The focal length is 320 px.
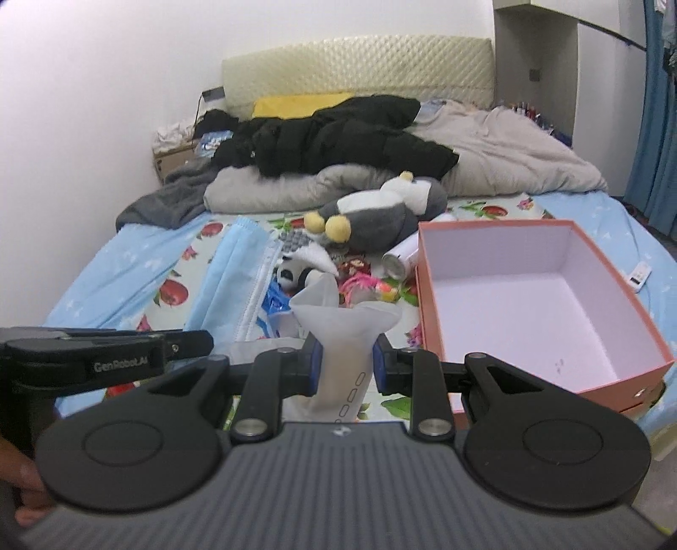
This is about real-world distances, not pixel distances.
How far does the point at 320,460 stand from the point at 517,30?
7.993 feet

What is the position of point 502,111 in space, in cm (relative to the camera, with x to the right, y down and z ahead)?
(71.8, -68.2, 115.9)

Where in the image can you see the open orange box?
[529, 296]

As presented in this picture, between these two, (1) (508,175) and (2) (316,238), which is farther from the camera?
(1) (508,175)

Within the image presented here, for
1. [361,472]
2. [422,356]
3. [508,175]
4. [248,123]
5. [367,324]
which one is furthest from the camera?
[248,123]

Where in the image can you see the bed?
(127, 262)

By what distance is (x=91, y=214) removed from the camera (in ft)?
4.05

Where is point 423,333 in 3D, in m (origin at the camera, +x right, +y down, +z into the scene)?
(0.118, 0.100, 0.438)

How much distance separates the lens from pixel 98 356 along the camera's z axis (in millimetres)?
96

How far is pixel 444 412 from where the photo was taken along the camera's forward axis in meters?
0.07

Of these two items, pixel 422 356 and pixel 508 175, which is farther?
pixel 508 175

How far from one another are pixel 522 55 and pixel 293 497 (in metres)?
2.44

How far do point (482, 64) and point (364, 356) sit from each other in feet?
7.20

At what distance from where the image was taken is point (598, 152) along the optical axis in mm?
1476

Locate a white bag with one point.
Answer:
(345, 334)

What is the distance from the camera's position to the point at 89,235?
1.23 metres

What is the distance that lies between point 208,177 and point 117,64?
1.16 meters

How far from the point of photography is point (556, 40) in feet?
4.17

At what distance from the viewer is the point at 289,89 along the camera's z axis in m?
1.81

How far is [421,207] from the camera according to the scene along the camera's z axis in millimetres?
638
